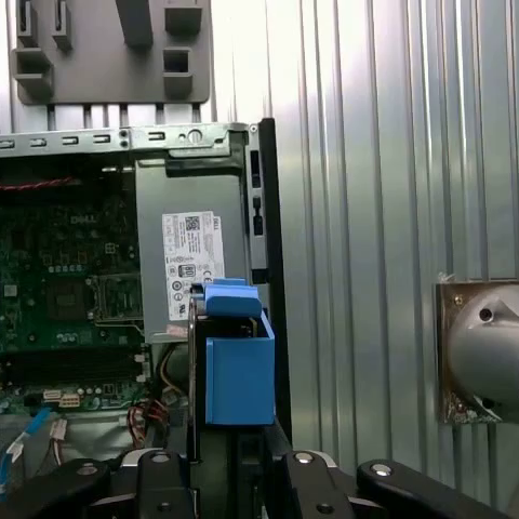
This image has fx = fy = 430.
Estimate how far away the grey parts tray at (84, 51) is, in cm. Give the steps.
Real span ≈ 20.3 cm
Edge pixels: (12, 52), (210, 52)
Apparent span = 210 - 12 = 198 px
Depth = focal length * real span / apparent span = 430 * 20.3 / 198 = 44.1 cm
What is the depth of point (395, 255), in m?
0.476
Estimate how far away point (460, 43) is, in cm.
47.9
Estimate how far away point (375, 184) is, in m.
0.475
